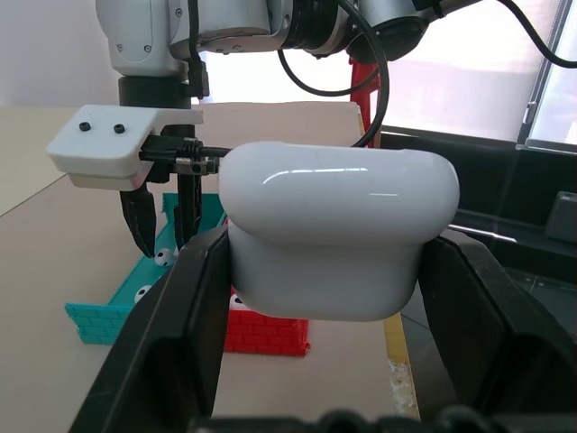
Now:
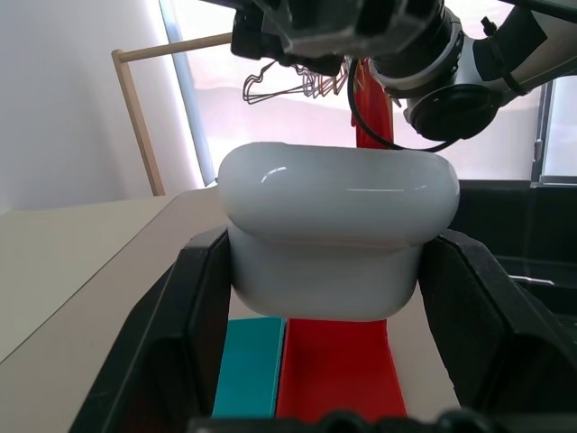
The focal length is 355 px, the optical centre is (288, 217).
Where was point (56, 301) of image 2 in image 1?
[48, 181]
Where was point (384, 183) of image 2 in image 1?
moved
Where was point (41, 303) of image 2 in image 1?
[35, 181]
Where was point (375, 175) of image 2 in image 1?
moved
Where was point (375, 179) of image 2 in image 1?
moved
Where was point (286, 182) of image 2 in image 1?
moved
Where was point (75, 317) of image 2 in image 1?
[65, 194]
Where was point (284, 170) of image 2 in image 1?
moved
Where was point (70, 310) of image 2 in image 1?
[61, 189]
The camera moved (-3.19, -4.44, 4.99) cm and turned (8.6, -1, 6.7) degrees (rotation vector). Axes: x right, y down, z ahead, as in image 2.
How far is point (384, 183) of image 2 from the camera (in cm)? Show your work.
Match in image 1: it moved, so can't triangulate
Depth ≈ 7.4 cm
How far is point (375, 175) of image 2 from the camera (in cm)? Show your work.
Match in image 1: it moved, so can't triangulate
Depth ≈ 7.5 cm
